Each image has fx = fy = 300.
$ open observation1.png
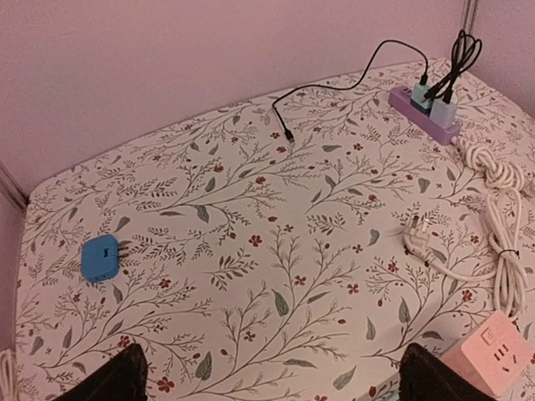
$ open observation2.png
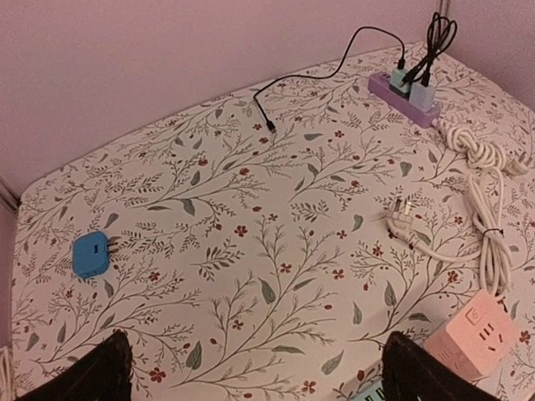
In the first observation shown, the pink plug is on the right.
